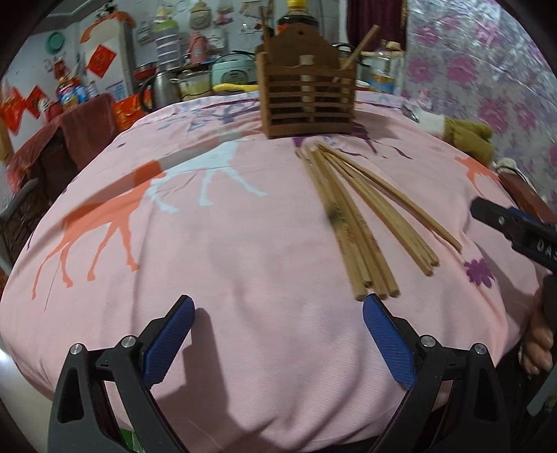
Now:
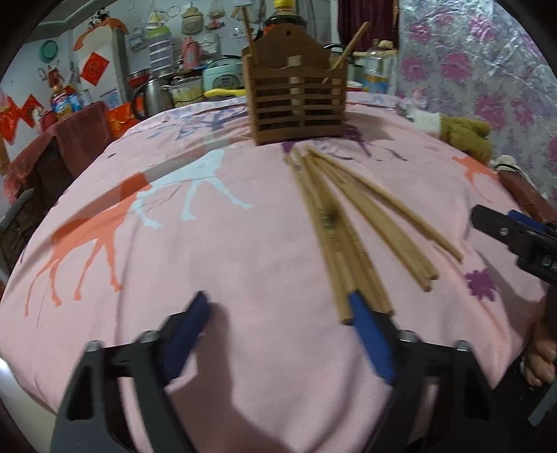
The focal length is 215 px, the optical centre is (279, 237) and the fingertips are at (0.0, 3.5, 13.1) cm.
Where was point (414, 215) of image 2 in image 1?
[417, 208]
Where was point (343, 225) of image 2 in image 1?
[352, 213]
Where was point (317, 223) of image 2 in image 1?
[329, 212]
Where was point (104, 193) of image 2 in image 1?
[116, 180]
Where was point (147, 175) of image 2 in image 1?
[161, 163]
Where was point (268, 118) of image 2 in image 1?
[279, 113]
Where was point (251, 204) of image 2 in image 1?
[265, 192]
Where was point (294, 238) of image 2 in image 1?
[308, 223]
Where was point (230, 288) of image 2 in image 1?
[248, 268]
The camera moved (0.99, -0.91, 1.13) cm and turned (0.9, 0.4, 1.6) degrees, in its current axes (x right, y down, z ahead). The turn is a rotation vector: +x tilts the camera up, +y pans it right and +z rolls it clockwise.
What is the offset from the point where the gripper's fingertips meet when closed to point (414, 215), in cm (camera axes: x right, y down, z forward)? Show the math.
Same point in image 1: (417, 208)
Lens distortion: too large to triangulate
Estimated depth ≈ 16.3 cm
Right of the camera ≈ 12.0 cm
Down from the camera ≈ -1.9 cm
Offset = (right, down, depth) - fingertips = (12.0, -1.9, 16.3) - (0.0, 3.5, 13.1) = (12.0, -5.4, 3.2) cm
Is that point where the fingertips would close? no
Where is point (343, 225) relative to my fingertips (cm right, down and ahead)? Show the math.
Same point in image 1: (352, 213)
Lens distortion: small
With the camera's turn undone = (352, 213) rotated by (-0.9, -0.4, -1.6) degrees = (350, 214)
Parallax in y = 214 - 225 = -11 px
Pixels from centre = 214 - 237 = -23 px
Depth = (focal length * move down - pixels from centre * move ahead) / parallax = (215 * (-0.91) - (-23) * 1.13) / (-11) = (-195.65 - (-25.99)) / (-11) = -169.66 / (-11) = 15.4 cm
Right of the camera ≈ 4.8 cm
Down from the camera ≈ -0.9 cm
Offset = (right, down, depth) - fingertips = (4.8, -0.9, 15.4) - (0.0, 3.5, 13.1) = (4.8, -4.4, 2.3) cm
Is that point where the fingertips would close? no
